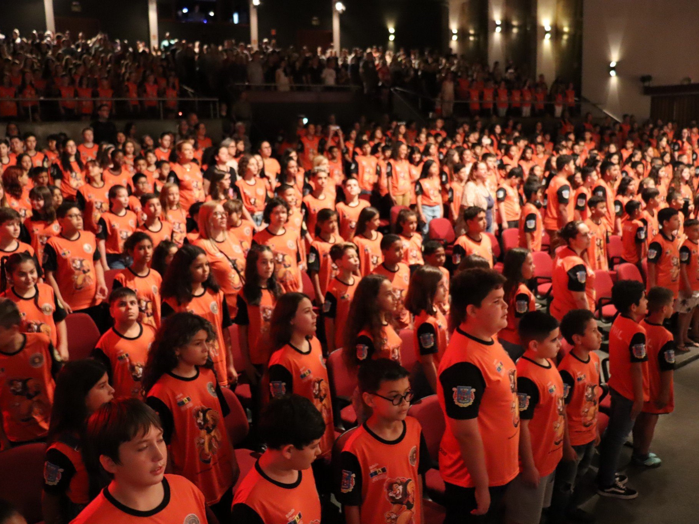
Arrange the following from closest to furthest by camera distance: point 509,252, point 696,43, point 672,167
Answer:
point 509,252, point 672,167, point 696,43

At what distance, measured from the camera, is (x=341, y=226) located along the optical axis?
6738 millimetres

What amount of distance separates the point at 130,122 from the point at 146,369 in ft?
32.4

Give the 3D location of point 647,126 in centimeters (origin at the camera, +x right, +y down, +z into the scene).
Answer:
(737, -334, 1528)

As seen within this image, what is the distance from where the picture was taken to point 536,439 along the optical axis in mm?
3053

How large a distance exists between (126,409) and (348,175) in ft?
29.3

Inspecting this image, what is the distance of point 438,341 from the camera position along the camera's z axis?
383cm

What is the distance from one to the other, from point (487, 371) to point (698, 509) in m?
2.12

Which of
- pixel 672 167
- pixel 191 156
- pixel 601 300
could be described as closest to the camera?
pixel 601 300

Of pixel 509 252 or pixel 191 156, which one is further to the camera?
pixel 191 156

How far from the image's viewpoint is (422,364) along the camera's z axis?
12.3 ft

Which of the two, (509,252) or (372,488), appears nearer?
(372,488)

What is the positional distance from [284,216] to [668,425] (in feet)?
11.4

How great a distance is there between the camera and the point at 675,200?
24.0 ft

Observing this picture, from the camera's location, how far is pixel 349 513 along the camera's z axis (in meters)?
2.51

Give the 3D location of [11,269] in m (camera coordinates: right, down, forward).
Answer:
(-2.10, 0.05, 3.84)

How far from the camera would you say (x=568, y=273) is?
493cm

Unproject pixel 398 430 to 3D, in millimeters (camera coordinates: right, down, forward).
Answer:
(206, 717, 2619)

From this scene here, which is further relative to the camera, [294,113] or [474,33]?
[474,33]

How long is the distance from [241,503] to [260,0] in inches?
960

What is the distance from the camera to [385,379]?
2.54 metres

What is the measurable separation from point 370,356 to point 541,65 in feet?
66.6

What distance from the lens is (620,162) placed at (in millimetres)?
11033
